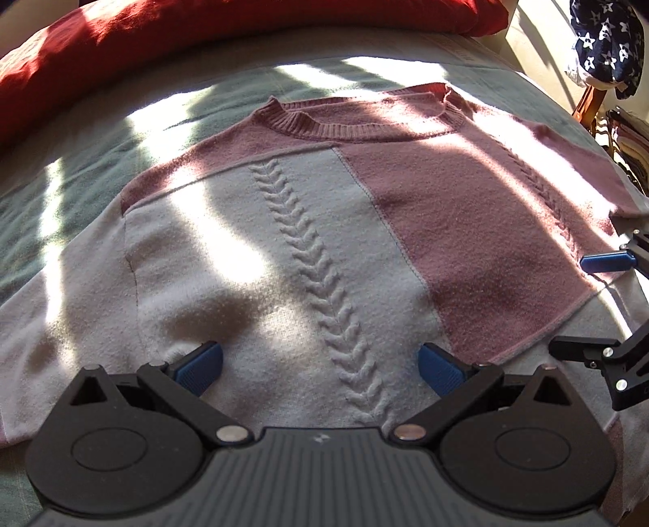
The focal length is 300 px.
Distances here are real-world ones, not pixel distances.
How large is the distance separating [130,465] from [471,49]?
0.77m

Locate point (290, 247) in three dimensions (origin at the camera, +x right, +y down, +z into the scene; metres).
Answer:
(-0.018, -0.016, 0.180)

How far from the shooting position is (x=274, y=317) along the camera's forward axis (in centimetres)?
15.8

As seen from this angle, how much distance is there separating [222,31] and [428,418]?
0.52 m

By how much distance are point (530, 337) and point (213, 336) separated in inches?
7.58

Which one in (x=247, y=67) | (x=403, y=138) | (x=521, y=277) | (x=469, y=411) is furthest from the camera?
(x=247, y=67)

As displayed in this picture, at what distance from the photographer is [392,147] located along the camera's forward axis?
0.764 ft

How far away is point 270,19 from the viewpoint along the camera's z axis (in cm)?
35.0

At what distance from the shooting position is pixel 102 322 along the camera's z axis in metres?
0.15

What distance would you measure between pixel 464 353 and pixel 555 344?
0.07 m

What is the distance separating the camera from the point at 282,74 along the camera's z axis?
309 millimetres

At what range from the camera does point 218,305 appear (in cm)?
15.7

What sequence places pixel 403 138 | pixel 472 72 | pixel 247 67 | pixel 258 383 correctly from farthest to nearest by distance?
pixel 472 72 → pixel 247 67 → pixel 403 138 → pixel 258 383

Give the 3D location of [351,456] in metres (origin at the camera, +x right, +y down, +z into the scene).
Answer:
(0.006, 0.035, 0.051)

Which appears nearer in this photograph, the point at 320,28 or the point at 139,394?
the point at 139,394

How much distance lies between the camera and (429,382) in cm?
13.2

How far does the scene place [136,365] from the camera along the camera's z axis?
0.14 metres

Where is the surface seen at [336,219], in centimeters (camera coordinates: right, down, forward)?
(1.0, -3.5, 19.2)

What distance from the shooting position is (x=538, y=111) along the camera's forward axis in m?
0.35

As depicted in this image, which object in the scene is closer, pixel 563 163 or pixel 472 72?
pixel 563 163

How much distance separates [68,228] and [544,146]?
52.4cm

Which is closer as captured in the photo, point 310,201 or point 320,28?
point 310,201

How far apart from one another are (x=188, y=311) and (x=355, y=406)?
3.98 inches
